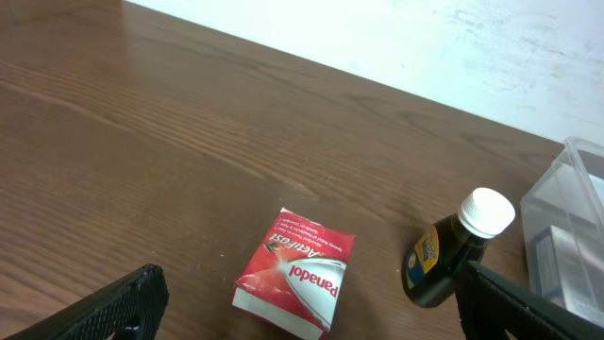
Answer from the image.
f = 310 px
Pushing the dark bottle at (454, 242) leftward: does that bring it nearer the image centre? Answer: Yes.
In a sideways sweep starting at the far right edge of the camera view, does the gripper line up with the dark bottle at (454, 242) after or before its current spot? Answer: Before.
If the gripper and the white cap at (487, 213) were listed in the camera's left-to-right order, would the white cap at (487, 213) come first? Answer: No.
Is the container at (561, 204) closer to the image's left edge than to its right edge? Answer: No.
